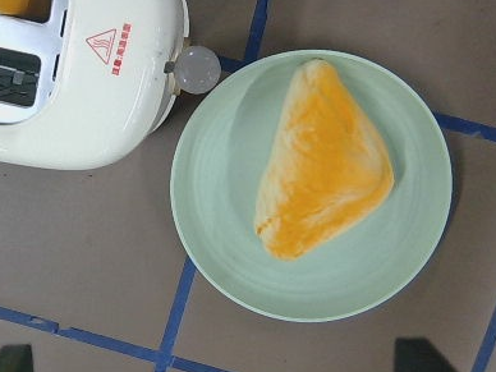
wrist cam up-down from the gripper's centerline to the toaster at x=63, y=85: 69 mm up
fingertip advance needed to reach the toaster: 138 mm
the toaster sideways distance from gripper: 62 mm to the left
